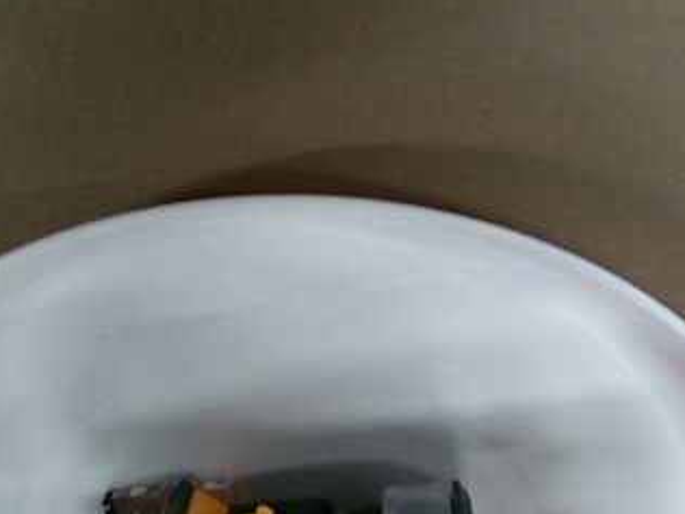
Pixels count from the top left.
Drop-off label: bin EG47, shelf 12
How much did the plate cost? The photo can't show what the plate cost.
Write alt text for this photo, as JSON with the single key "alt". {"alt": "Blurry close view of a white plate on a brown surface, with black, grey and orange parts at the bottom edge"}
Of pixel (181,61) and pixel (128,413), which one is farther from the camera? pixel (128,413)
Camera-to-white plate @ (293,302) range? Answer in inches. Close to 5.4 in.
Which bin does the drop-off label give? Bin EG47
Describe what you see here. Part of a round white plate sits on a plain brown surface, with something black, grey and orange partly visible at the bottom edge.
